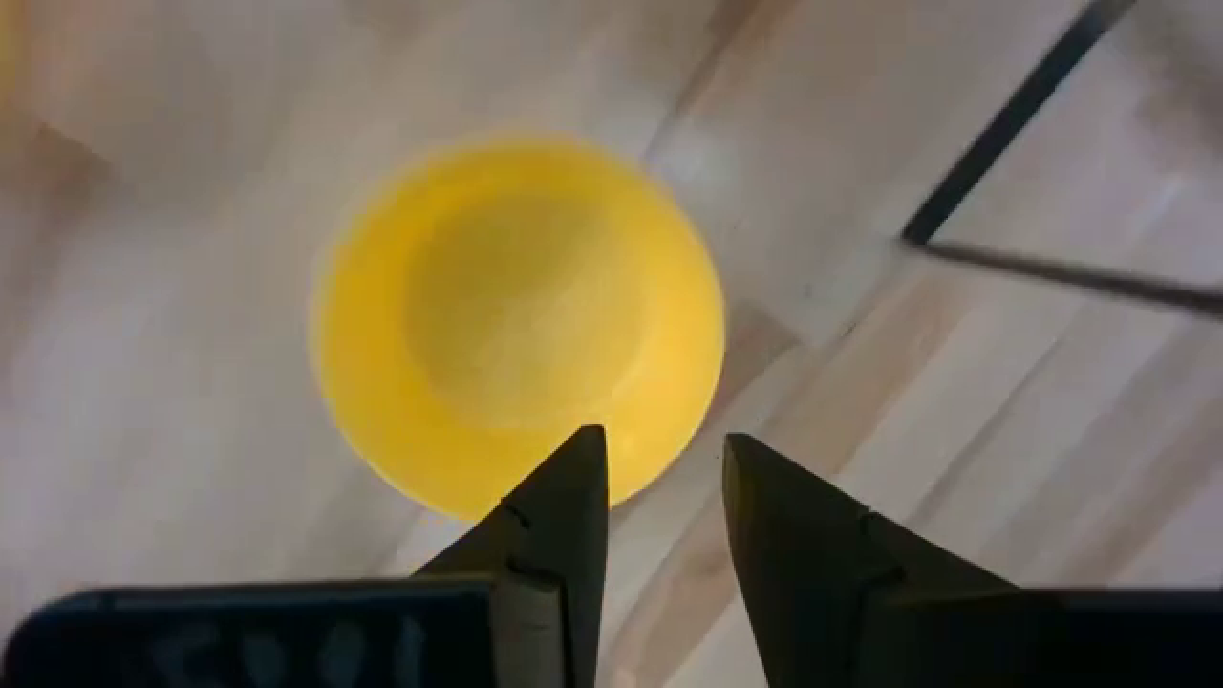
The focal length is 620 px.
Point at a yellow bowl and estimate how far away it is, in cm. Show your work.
Pixel: (518, 323)
Endpoints: (318, 349), (721, 305)
Apparent span = √((721 − 318)² + (349 − 305)²) = 405 px
Actual span ≈ 13.2 cm
Depth = focal length × actual span ÷ apparent span = 620 × 13.2 ÷ 405 = 20.2 cm
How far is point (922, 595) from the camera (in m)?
0.054
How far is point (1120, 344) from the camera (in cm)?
26.9
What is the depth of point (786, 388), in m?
0.252
